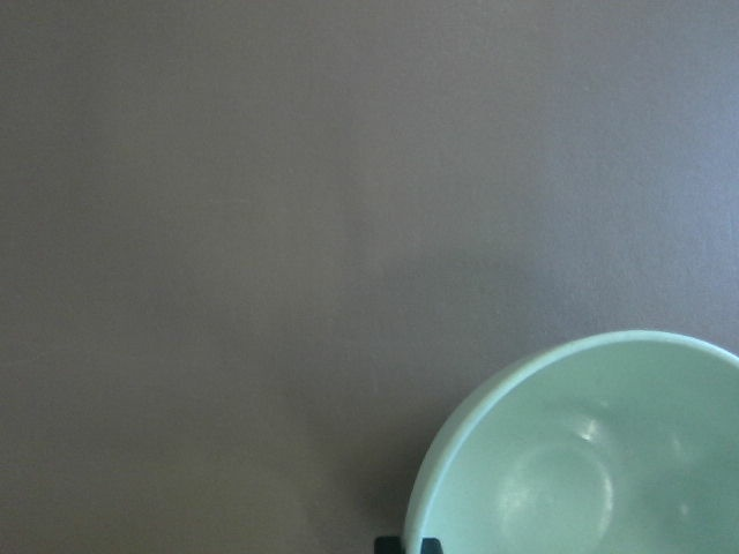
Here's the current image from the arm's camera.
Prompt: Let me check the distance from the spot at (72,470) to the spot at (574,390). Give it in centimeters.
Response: 17.7

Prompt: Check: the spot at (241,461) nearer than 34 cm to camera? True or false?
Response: true

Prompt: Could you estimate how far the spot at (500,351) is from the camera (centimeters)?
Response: 21.5

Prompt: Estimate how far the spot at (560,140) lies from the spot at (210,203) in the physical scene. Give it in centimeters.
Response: 14.3

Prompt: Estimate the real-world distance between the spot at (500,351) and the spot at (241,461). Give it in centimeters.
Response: 10.8

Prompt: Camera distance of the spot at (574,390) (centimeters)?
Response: 18.7

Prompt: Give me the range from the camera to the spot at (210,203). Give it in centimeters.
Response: 19.8

